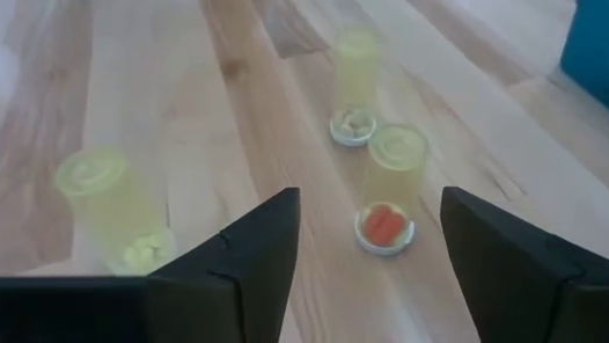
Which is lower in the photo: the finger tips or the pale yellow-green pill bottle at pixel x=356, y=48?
The finger tips
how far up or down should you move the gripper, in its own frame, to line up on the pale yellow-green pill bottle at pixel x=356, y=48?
Up: 3.2 cm
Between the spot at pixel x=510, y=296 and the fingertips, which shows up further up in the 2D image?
The fingertips
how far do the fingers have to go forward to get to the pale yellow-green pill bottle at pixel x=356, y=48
8.9 cm
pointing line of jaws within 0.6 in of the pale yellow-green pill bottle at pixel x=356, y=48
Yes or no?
No
